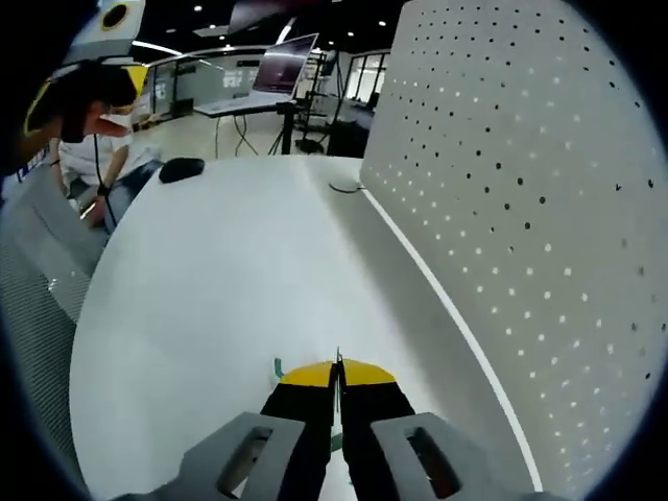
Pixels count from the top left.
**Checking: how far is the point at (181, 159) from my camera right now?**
About 32cm.

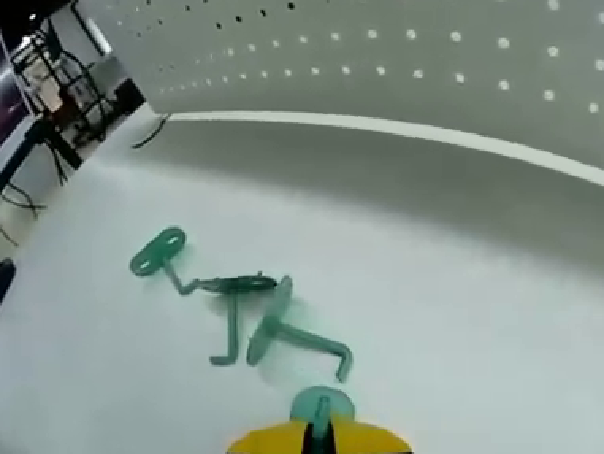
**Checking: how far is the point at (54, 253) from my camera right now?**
About 32cm.

